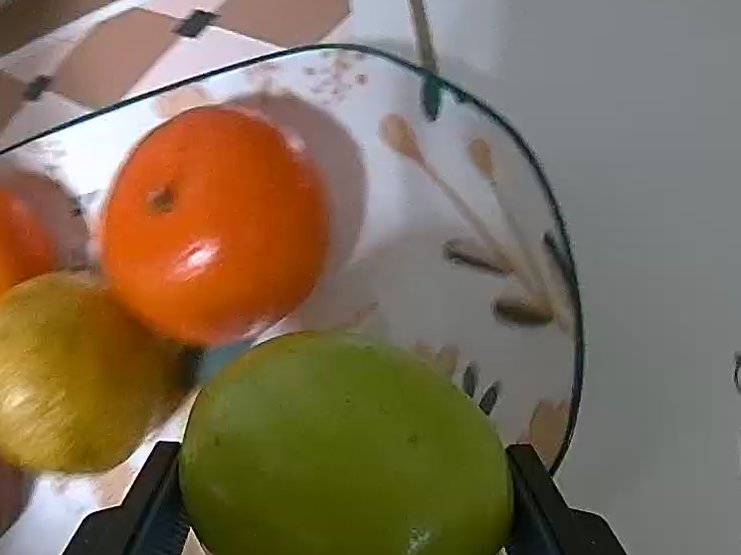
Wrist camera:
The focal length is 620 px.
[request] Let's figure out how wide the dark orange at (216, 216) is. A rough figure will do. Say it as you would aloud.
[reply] six centimetres
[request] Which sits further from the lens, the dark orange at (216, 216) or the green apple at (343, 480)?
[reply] the dark orange
